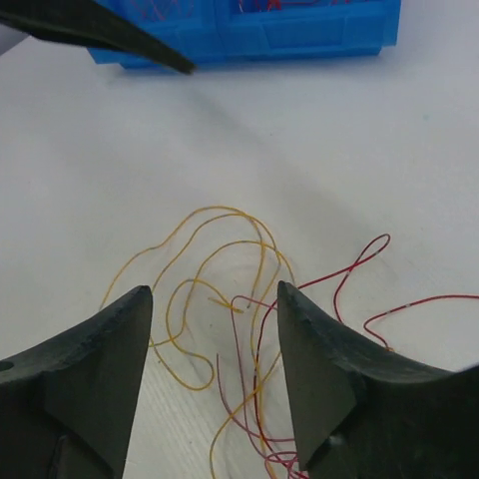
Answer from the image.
Q1. How big is the sideways gap from the hand to the blue bin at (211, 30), and which way?
A1. left 0.3 inches

Q2. Is the blue bin still farther away than 5 inches along the line the tool tip is pointing?
A) Yes B) No
A2. A)

